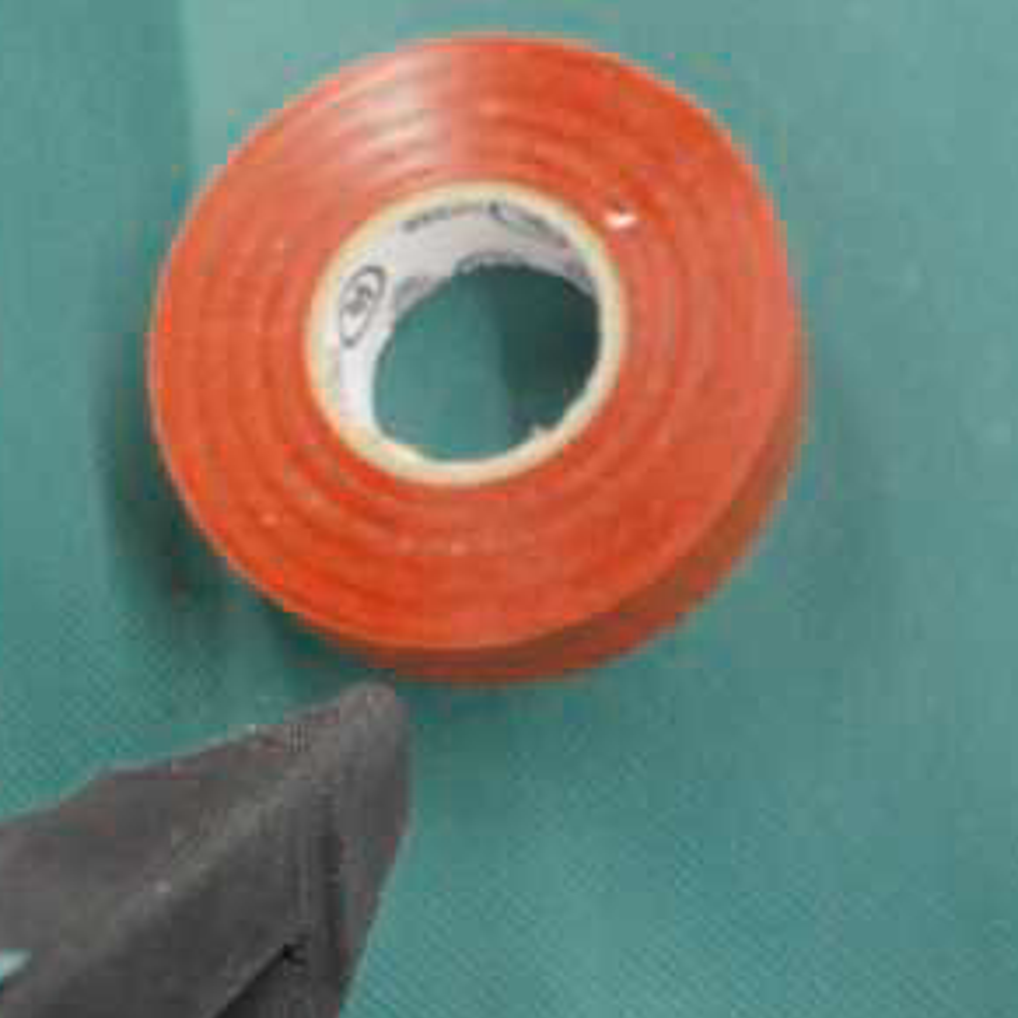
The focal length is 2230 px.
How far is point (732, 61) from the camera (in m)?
0.277
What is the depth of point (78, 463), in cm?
27.2
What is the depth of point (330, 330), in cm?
25.5
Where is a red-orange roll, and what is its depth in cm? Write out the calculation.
Location: (446, 159)
Edges: (152, 358), (799, 358)
Span in pixels = 799 - 152 = 647 px
Physical span ~ 7.4 cm
Distance = focal length * physical span / span in pixels = 2230 * 7.4 / 647 = 25.5 cm
